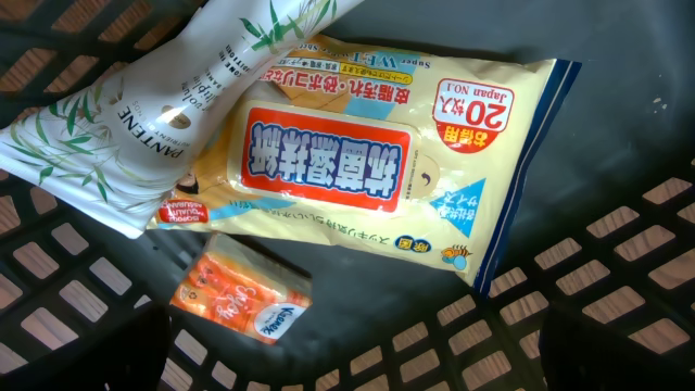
Operator: Someone behind the camera has a finger on the white pouch. Should I tell them to slide it left or right to reach the yellow wipes pack?
Robot: right
Operator: Project the centers of the orange tissue packet at 241,292 and the yellow wipes pack onto the image's horizontal axis. Which end of the resulting interval, right or left, comes from the orange tissue packet at 241,292?
Robot: left
Operator: Would a rule saying the gripper must be to the left of the white pouch, in the camera's view, be satisfied?
Robot: no
Operator: On which side should I place a label so it stays clear of the orange tissue packet at 241,292, right or left?
Robot: right
